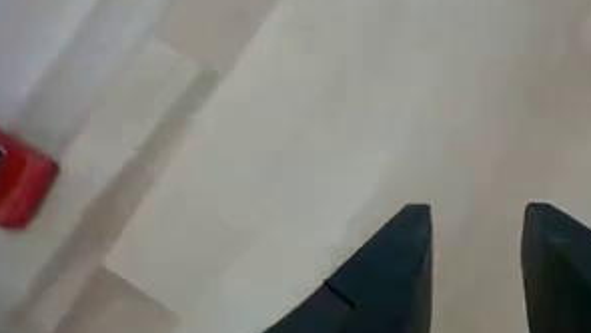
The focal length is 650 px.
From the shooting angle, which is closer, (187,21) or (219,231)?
(219,231)

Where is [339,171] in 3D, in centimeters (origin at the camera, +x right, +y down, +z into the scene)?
(2.3, 0.2, 32.0)

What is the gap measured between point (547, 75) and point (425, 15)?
0.228 feet

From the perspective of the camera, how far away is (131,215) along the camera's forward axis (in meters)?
0.336

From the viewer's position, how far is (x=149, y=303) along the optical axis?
32.7 cm

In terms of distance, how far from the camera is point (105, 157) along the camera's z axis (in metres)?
0.344

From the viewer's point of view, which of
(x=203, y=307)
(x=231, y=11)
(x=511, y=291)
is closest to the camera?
(x=511, y=291)

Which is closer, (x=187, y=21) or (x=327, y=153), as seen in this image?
(x=327, y=153)

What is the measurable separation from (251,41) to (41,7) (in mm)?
113

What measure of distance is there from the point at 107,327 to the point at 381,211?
140 mm

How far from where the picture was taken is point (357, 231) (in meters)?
0.314

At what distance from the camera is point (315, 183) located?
321mm

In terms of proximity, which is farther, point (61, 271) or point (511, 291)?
point (61, 271)

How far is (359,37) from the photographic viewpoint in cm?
32.9

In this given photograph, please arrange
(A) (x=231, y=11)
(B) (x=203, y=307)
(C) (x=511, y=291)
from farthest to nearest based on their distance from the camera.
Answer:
(A) (x=231, y=11) > (B) (x=203, y=307) > (C) (x=511, y=291)

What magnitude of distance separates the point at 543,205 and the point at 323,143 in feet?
0.721

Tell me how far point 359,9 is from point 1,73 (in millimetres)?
187

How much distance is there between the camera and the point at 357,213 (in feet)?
1.035

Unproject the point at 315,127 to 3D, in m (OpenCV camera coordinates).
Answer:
(0.011, -0.020, 0.326)

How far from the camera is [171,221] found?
332 mm

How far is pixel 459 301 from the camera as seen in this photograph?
11.80 inches

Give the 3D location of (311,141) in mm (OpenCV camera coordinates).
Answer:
(9, -13, 325)

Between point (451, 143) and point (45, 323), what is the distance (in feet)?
0.693
